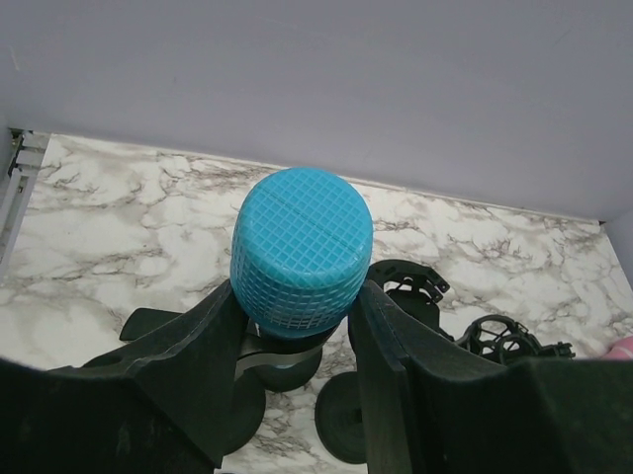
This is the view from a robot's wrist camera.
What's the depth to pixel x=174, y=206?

about 54.6 cm

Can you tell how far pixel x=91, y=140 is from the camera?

about 54.8 cm

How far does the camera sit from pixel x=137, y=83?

about 48.7 cm

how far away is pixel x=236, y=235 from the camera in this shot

about 10.5 cm

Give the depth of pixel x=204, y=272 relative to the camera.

about 51.8 cm

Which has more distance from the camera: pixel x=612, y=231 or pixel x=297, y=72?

pixel x=612, y=231

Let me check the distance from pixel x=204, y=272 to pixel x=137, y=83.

about 25.5 cm

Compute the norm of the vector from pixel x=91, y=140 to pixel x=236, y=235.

about 55.5 cm

